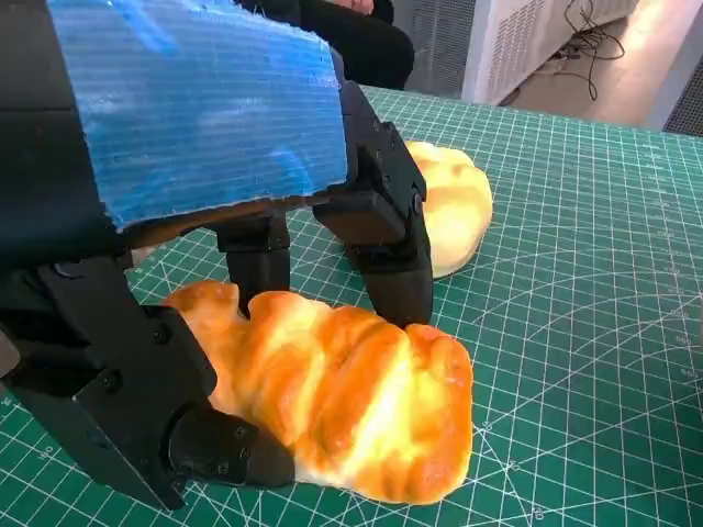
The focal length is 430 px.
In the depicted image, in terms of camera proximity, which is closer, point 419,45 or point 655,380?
point 655,380

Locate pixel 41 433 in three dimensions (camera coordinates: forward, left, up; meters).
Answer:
(0.161, 0.117, -0.063)

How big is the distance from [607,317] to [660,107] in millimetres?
1431

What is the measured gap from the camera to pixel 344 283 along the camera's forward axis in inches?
8.45

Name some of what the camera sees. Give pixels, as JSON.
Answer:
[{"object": "long bread", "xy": [342, 396]}]

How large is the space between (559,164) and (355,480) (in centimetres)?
25.9

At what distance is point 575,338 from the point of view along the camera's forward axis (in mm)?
189

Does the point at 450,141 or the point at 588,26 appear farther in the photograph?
the point at 588,26

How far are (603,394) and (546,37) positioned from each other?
90.34 inches

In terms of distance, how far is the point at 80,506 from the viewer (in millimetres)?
143

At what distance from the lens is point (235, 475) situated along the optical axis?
0.268 feet

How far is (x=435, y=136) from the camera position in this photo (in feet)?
1.036

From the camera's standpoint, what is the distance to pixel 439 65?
171.3cm

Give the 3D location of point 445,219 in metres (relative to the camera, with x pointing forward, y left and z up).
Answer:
(0.192, -0.042, 0.021)

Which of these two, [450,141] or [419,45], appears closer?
[450,141]

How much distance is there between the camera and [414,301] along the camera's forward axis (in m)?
0.137

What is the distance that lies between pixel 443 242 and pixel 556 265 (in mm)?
71

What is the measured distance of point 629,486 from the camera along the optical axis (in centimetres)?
14.6
